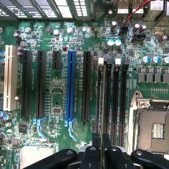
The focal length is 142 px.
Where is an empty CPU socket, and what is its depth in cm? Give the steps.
Position in the image: (158, 129)
Endpoints: (157, 153), (158, 108)
Apparent size = sqrt((158 - 157)^2 + (153 - 108)^2) = 45 px
Physical size: about 5.8 cm
Depth = focal length * physical size / apparent size = 142 * 5.8 / 45 = 18.3 cm
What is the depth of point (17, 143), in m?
0.197
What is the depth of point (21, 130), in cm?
19.7
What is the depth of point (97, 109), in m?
0.190
